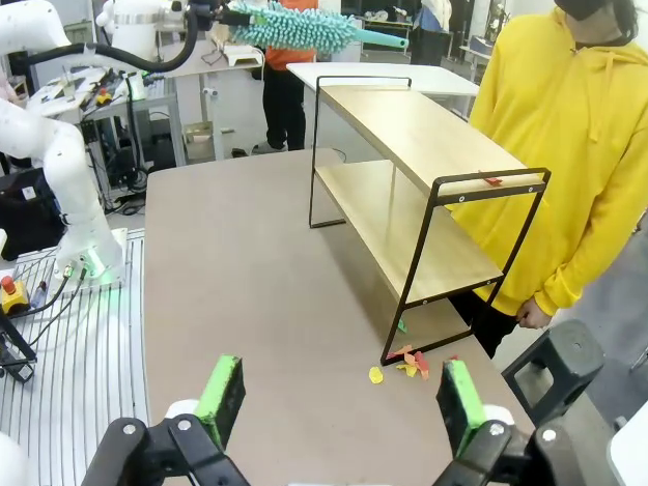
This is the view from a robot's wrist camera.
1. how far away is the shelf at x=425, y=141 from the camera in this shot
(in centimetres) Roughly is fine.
45 centimetres from the camera.
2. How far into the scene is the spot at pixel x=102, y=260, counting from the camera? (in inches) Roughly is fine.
Maybe 35 inches.
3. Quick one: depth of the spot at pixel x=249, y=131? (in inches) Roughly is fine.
Its depth is about 100 inches.
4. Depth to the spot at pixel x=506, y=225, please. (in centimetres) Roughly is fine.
Close to 60 centimetres.
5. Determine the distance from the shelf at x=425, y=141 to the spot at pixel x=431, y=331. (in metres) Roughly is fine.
Approximately 0.33 metres.
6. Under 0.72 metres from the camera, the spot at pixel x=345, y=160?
nope
